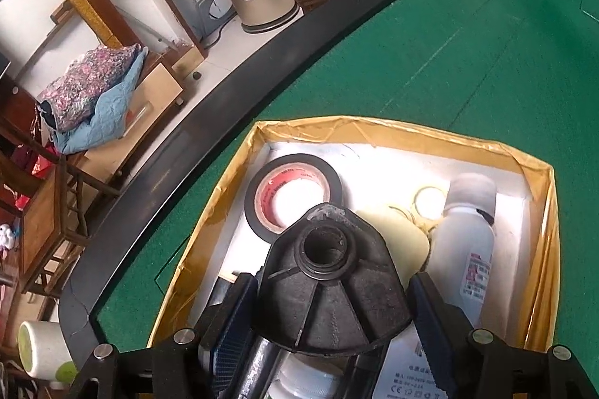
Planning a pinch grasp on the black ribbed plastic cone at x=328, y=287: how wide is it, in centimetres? My estimate is 5.6 cm.
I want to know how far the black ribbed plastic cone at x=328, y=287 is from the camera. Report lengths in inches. About 4.1 in from the camera.
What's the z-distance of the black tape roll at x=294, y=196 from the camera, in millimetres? 173 mm from the camera.
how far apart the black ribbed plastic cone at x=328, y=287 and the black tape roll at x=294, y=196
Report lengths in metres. Roughly 0.080 m.
